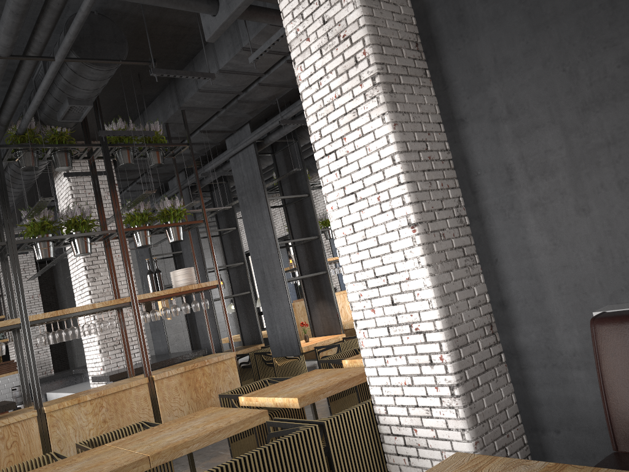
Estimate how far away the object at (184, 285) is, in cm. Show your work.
Edge pixels: (172, 285), (197, 282)
Physical size ≈ 34.0 cm
Size in pixels = sqrt((197 - 172)^2 + (285 - 282)^2) = 25 px
Focal length ≈ 540 px
Depth = focal length * physical size / size in pixels = 540 * 34.0 / 25 = 734.4 cm
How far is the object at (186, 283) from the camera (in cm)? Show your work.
Edge pixels: (172, 284), (196, 281)
Physical size ≈ 34.1 cm
Size in pixels = sqrt((196 - 172)^2 + (284 - 281)^2) = 24 px
Depth = focal length * physical size / size in pixels = 540 * 34.1 / 24 = 767.2 cm
